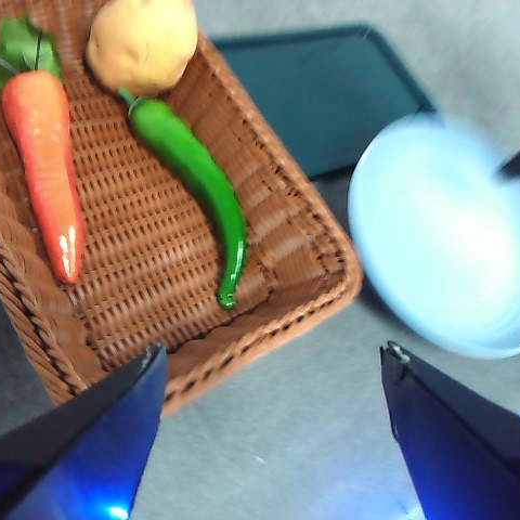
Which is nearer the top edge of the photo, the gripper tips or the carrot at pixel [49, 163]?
The carrot at pixel [49, 163]
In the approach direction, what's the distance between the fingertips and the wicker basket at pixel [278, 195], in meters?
0.219 meters
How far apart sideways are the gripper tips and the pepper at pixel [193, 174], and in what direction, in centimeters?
5.7 centimeters left
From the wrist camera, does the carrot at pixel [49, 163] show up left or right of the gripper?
Left
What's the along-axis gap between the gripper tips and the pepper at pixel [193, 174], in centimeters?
22.4 centimeters
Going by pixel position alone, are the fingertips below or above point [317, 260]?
Below
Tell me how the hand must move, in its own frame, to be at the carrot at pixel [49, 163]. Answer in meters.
0.137 meters left / 0.022 meters up / 0.187 meters forward
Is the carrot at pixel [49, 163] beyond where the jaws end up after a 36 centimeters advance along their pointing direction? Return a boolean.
False
